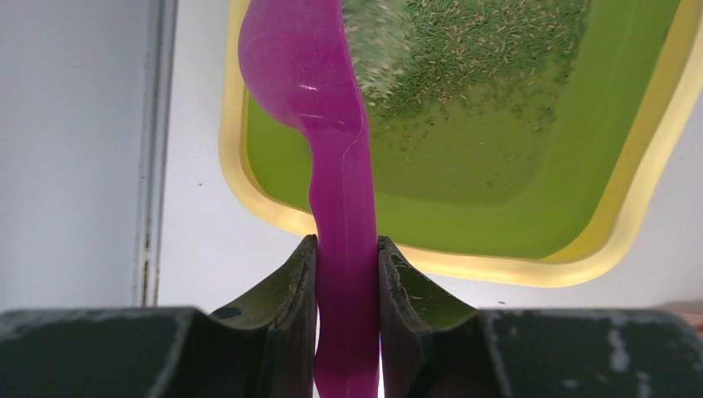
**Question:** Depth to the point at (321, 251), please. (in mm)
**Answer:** 122

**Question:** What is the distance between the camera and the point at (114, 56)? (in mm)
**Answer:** 344

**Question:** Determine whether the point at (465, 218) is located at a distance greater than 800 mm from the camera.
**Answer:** no

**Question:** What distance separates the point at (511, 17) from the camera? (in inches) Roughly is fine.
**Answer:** 12

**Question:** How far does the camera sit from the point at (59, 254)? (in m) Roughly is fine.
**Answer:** 0.34

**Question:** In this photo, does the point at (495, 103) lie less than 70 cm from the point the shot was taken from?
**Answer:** yes

